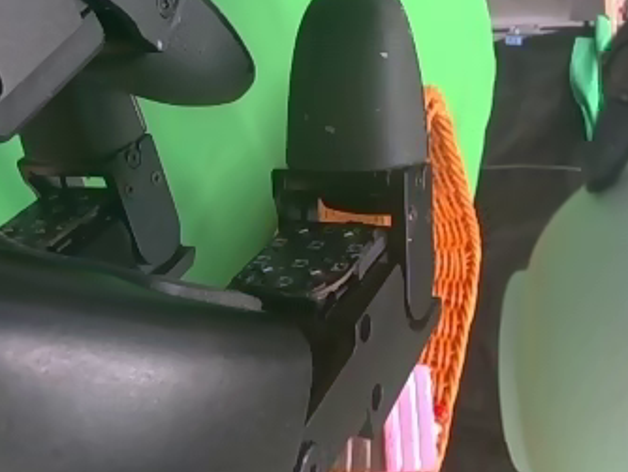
Identify the one closer to the camera: the spot at pixel [31, 358] or the spot at pixel [544, 8]. -> The spot at pixel [31, 358], I think.
From the camera's point of view, is the spot at pixel [76, 378] or the spot at pixel [487, 175] farther away? -> The spot at pixel [487, 175] is further away.
Tell me how far into the scene the spot at pixel [185, 465] sits, measured from the camera. -> I'd say 8.8cm.
what depth is the spot at pixel [91, 371] at -> Estimated at 7.7cm.
